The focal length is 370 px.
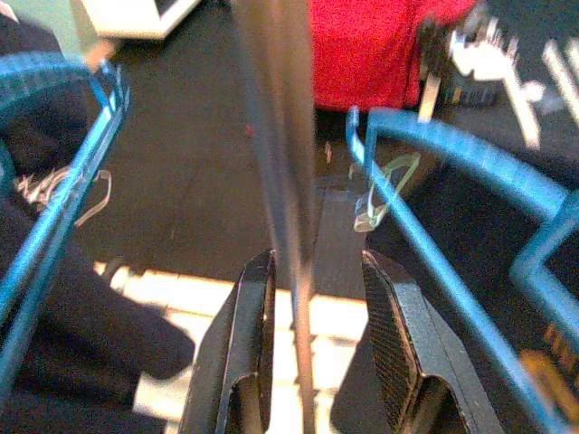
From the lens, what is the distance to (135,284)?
99.6 centimetres

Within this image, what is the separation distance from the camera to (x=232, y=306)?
8.4cm

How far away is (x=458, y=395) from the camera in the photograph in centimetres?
6.5

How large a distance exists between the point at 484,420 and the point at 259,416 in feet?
0.133

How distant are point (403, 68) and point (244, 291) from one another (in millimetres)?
1113

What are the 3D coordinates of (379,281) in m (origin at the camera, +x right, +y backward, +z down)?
(0.023, -0.093, 0.018)

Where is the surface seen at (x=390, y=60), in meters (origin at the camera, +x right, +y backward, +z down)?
(0.291, -1.044, -0.435)

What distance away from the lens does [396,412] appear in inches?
2.99

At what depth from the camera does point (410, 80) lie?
42.17 inches

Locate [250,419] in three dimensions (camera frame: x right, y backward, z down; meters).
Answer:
(-0.008, -0.070, 0.040)

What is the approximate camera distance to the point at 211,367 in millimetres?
71

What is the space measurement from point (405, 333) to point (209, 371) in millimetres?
41

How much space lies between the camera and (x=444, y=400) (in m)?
0.067

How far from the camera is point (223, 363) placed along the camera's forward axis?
71 millimetres

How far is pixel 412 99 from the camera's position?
3.669ft
